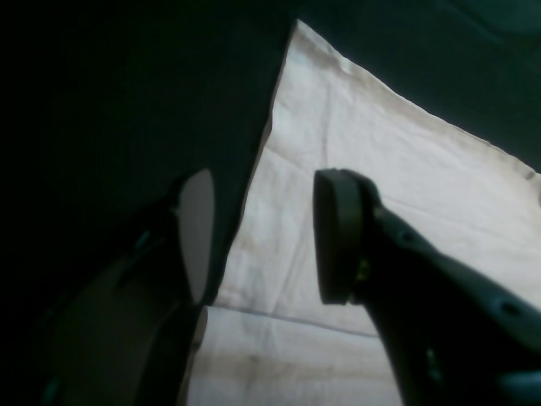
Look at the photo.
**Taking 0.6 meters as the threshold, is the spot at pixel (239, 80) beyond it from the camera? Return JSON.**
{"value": false}

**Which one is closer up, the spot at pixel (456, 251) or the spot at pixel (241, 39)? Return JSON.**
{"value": "spot at pixel (241, 39)"}

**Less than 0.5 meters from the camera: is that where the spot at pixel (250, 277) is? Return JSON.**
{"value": true}

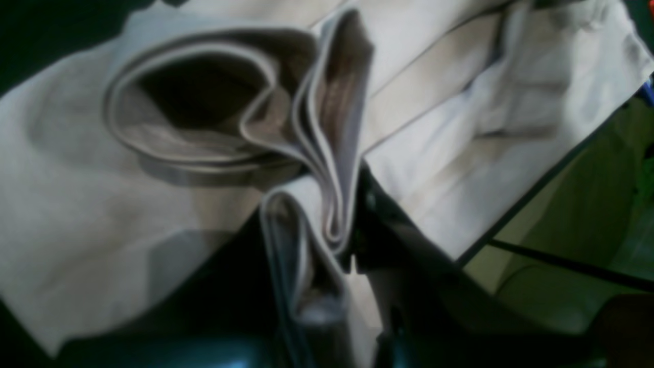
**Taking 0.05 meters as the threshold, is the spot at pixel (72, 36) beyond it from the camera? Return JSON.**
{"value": true}

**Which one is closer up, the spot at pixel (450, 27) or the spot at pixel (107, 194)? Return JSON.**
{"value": "spot at pixel (107, 194)"}

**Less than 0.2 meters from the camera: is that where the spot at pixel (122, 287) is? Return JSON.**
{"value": true}

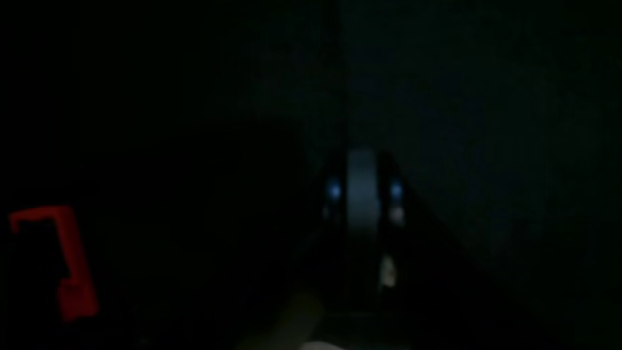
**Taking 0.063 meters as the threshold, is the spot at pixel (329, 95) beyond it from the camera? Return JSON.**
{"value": true}

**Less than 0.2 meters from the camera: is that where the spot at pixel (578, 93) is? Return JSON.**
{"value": true}

